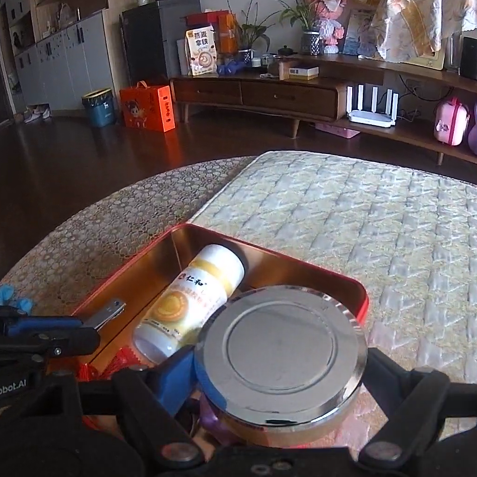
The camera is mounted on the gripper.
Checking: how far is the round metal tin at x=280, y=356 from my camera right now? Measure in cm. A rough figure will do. roughly 11 centimeters
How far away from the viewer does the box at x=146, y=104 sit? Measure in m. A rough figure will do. roughly 1.97 meters
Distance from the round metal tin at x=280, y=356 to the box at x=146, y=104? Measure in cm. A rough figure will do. roughly 235 centimeters
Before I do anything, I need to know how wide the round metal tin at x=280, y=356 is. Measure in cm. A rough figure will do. roughly 6 centimeters
